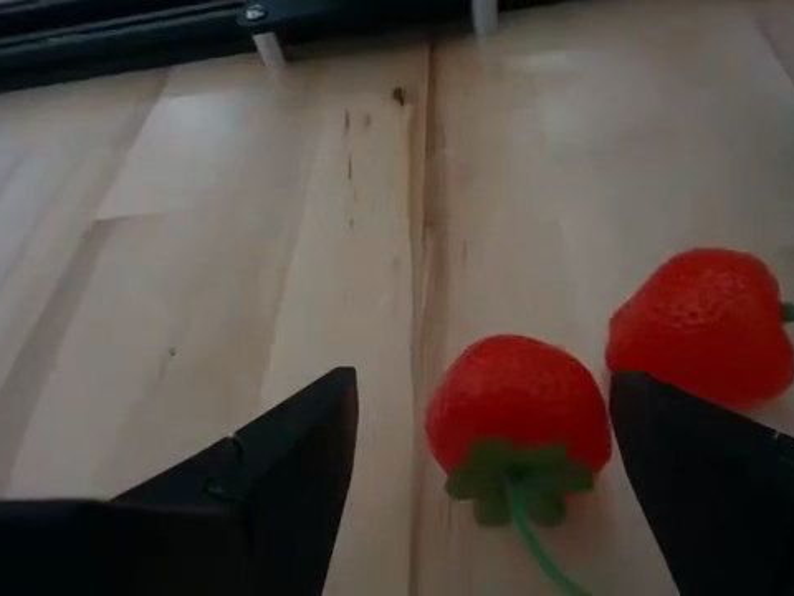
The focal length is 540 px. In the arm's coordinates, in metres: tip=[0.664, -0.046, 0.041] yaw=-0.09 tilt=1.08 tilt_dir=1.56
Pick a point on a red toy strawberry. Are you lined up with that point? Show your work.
Red toy strawberry: at (516, 411)
Going straight down, the gripper lands at: (486, 396)
Gap right in the image ≈ 0.006 m
Gap up in the image ≈ -0.003 m
Image right, in the arm's axes = (cos(yaw), sin(yaw)) = (cos(-0.09), sin(-0.09)) = (0.996, -0.090)
Image up, in the arm's axes = (-sin(yaw), cos(yaw)) = (0.090, 0.996)
Move = gap right · image right + gap up · image up = 0.006 · (0.996, -0.090) + (-0.003) · (0.090, 0.996) = (0.006, -0.004) m
Goal = tip + move = (0.664, -0.046) + (0.006, -0.004) = (0.670, -0.050) m
Distance to move = √(0.006² + (-0.004)²) = 0.007 m
Lined up (within 0.02 m)? 0.007 < 0.02, so yes
